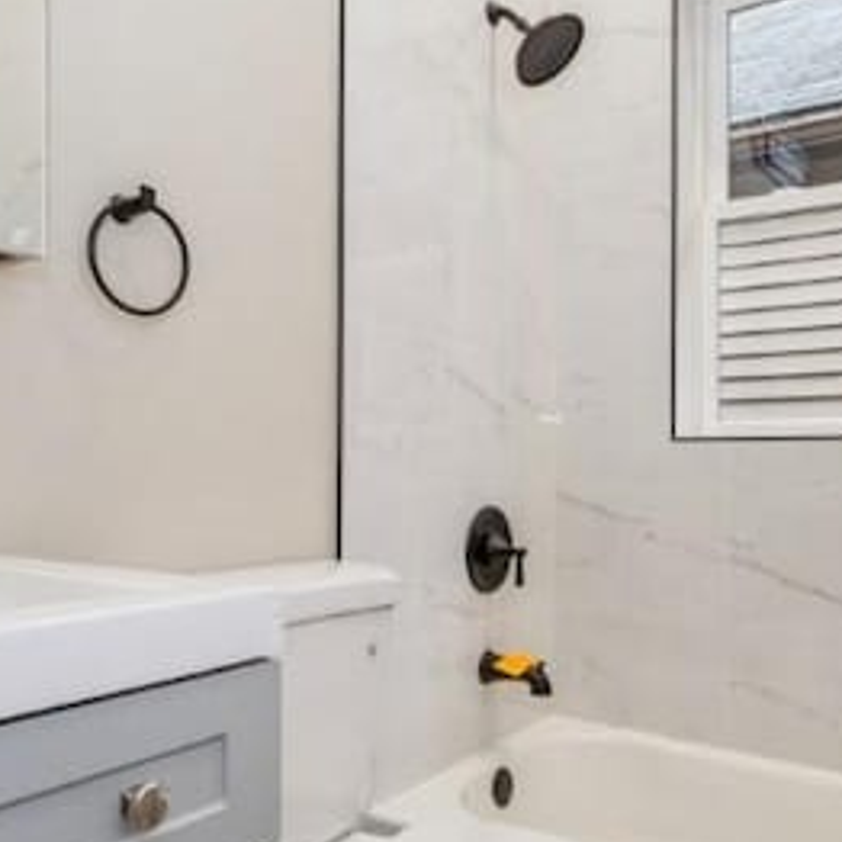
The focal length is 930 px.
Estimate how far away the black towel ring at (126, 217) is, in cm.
126.4
